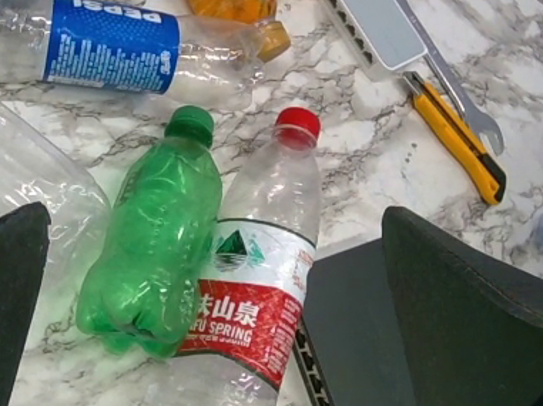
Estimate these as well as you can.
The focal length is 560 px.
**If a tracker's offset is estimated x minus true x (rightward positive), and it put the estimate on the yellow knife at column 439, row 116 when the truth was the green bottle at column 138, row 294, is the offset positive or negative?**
positive

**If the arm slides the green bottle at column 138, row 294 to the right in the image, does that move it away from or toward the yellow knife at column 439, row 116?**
toward

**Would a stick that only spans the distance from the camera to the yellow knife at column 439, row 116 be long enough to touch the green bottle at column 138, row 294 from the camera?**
yes

